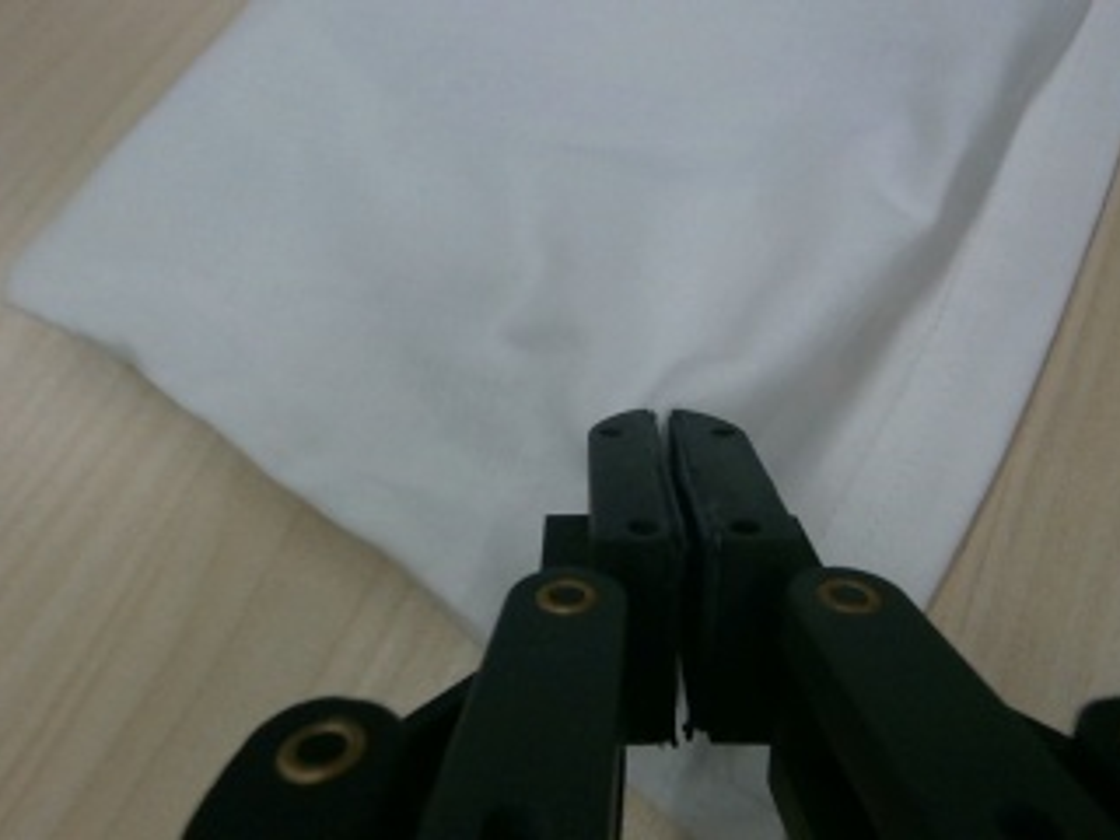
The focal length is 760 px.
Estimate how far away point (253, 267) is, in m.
0.159
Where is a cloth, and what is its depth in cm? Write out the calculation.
Pixel: (558, 211)
Endpoints: (43, 318), (1058, 318)
Span in pixels = 1058 - 43 = 1015 px
Actual span ≈ 19.6 cm
Distance from the camera = focal length × actual span / span in pixels = 760 × 19.6 / 1015 = 14.7 cm
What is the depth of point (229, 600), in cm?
13.9
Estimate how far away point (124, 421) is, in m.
0.160
